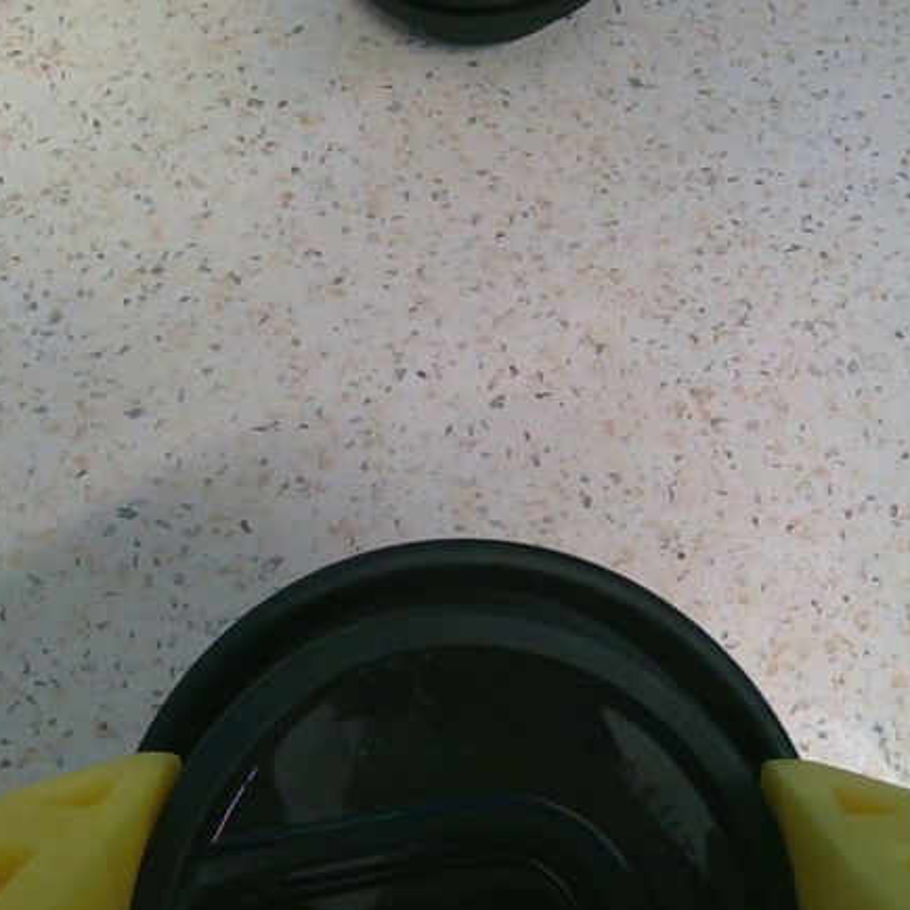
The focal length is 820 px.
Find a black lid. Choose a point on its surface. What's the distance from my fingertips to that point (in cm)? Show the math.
Where the fingertips would meet: pixel (470, 801), depth ≈ 9.3 cm
Black lid: pixel (466, 785), depth ≈ 8.6 cm
Forward = object depth − fingertip depth = 8.6 − 9.3 = -0.7 cm
Right of the fingertips ≈ 0.0 cm
Down from the fingertips ≈ -0.4 cm
Total distance = √(forward² + right² + down²) = √((-0.7)² + 0.0² + (-0.4)²) = 0.8 cm
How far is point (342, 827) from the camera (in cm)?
8.3
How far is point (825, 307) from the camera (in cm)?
22.5
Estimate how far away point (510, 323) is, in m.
0.219
